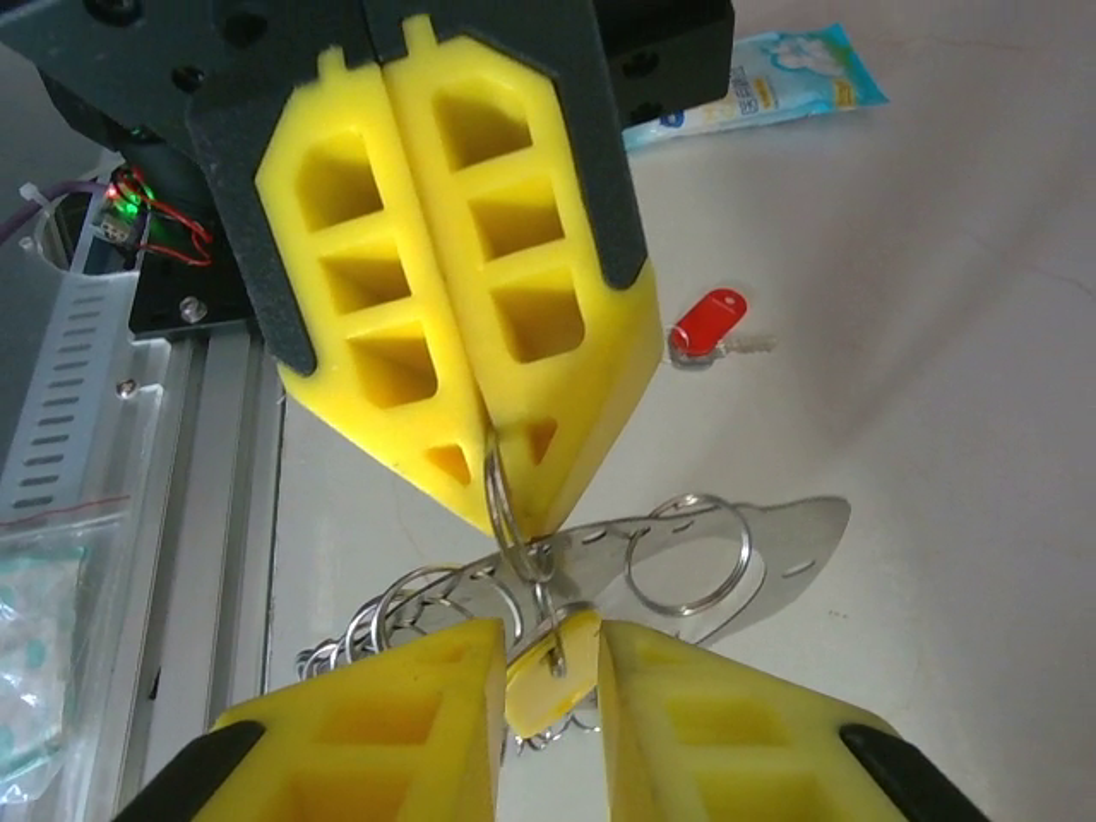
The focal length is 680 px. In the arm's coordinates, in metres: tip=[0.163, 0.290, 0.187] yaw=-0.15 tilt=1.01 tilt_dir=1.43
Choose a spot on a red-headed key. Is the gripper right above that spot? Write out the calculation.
Red-headed key: pixel (706, 324)
Going straight down, the gripper lands at: (559, 753)
Offset right in the picture ≈ 0.073 m
Offset up in the picture ≈ 0.192 m
Picture right, in the arm's axes = (cos(yaw), sin(yaw)) = (cos(-0.15), sin(-0.15)) = (0.989, -0.149)
Picture up, in the arm's axes = (-sin(yaw), cos(yaw)) = (0.149, 0.989)
Move = offset right * picture right + offset up * picture up = 0.073 * (0.989, -0.149) + 0.192 * (0.149, 0.989) = (0.101, 0.179) m
Target = tip + move = (0.163, 0.290) + (0.101, 0.179) = (0.264, 0.469) m
Length of the move = sqrt(0.101^2 + 0.179^2) = 0.206 m
Lined up (within 0.02 m)? 0.206 >= 0.02, so no
